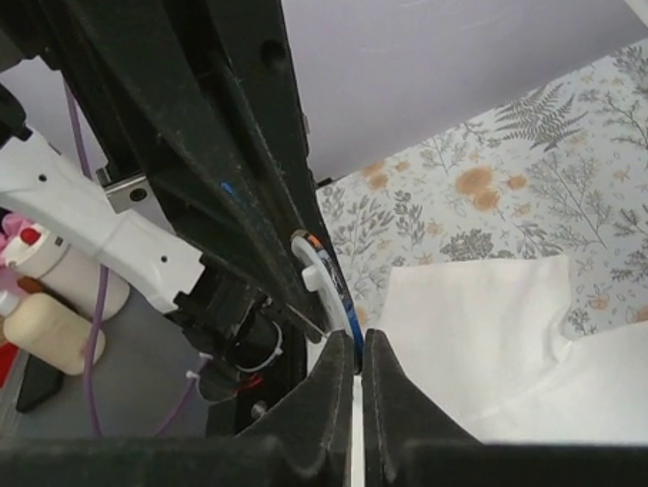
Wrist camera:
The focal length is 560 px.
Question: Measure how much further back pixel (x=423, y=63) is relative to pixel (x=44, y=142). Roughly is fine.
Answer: 25 cm

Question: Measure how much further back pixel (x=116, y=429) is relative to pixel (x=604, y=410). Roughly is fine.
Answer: 31 cm

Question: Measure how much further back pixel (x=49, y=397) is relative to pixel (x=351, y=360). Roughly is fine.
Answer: 72 cm

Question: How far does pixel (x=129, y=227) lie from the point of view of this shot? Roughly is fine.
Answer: 52 cm

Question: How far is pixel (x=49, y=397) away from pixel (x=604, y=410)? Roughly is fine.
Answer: 76 cm

